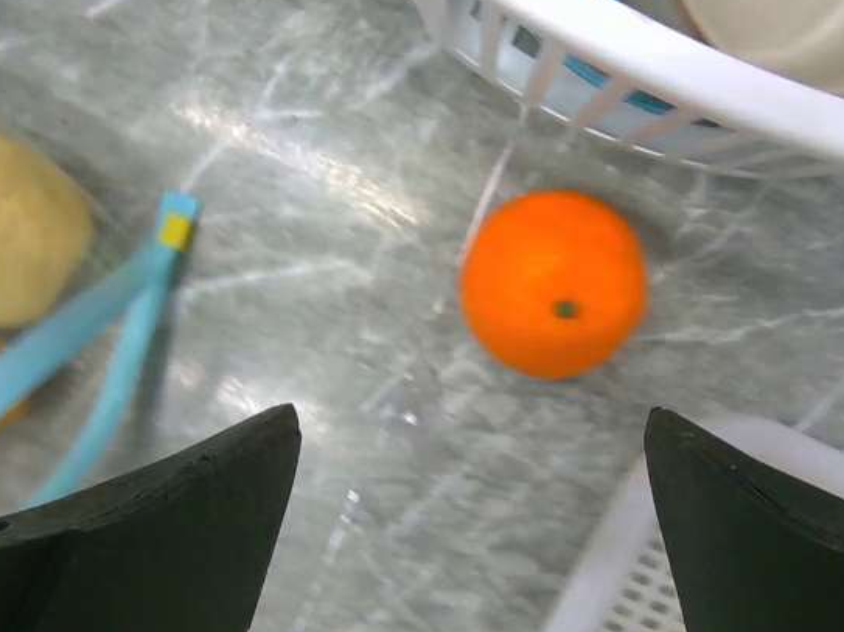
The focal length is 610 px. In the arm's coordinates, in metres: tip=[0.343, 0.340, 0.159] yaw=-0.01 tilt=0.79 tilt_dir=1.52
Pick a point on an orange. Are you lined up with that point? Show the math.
Orange: pixel (554, 283)
Going straight down, the gripper lands at: (470, 359)
Gap right in the image ≈ 0.032 m
Gap up in the image ≈ 0.035 m
Image right, in the arm's axes = (cos(yaw), sin(yaw)) = (cos(-0.01), sin(-0.01)) = (1.000, -0.010)
Image up, in the arm's axes = (-sin(yaw), cos(yaw)) = (0.010, 1.000)
Move = gap right × image right + gap up × image up = 0.032 × (1.000, -0.010) + 0.035 × (0.010, 1.000) = (0.032, 0.035) m
New position = tip + move = (0.343, 0.340) + (0.032, 0.035) = (0.375, 0.375) m
Distance to move = √(0.032² + 0.035²) = 0.047 m
Lined up (within 0.02 m)? 0.047 ≥ 0.02, so no
